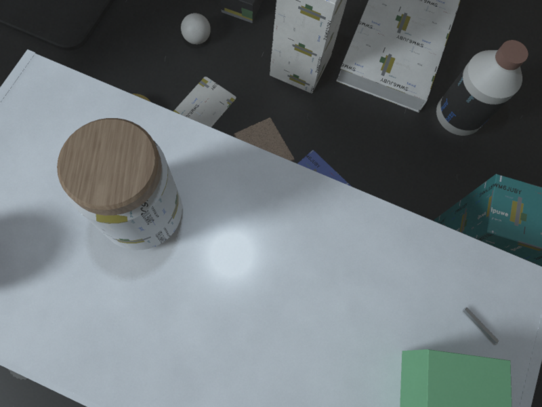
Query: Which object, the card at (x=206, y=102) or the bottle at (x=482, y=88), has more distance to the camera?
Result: The card.
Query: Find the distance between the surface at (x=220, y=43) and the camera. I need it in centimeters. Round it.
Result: 67 centimetres.
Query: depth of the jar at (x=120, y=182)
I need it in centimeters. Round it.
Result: 28 centimetres.
